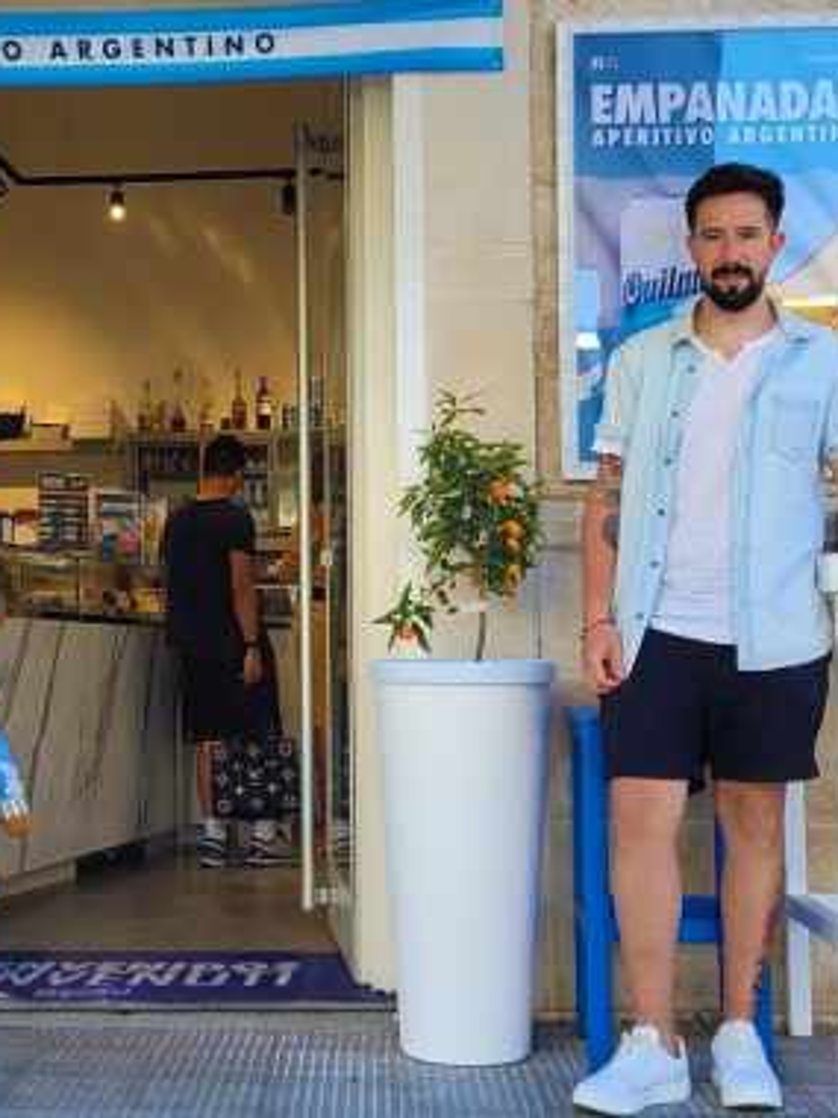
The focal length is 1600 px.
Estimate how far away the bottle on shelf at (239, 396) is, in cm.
918.4
